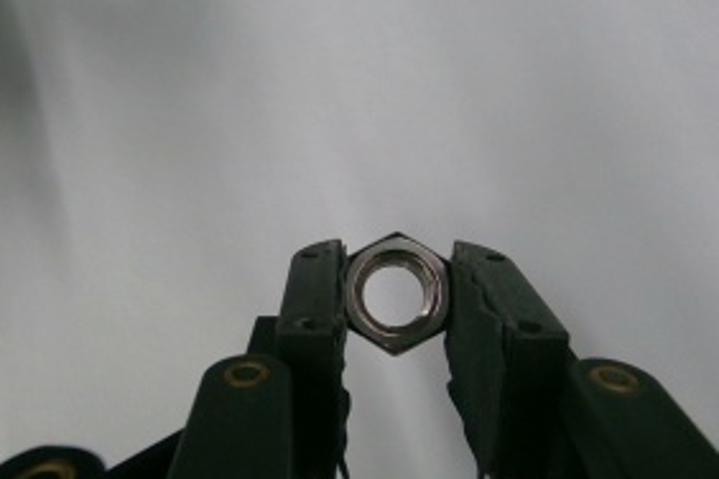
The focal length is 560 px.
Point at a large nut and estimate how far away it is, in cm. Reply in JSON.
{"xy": [396, 250], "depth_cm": 10.6}
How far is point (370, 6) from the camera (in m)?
0.19
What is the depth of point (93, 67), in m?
0.20
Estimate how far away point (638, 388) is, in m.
0.07
